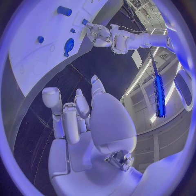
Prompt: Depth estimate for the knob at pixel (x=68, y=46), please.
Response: 19 cm

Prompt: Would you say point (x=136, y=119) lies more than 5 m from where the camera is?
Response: no

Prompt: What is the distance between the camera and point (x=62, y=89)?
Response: 69 cm

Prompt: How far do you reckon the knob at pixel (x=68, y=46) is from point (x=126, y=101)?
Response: 264 cm

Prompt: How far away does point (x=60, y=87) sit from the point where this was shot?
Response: 68 cm

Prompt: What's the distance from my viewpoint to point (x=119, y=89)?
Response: 112 cm

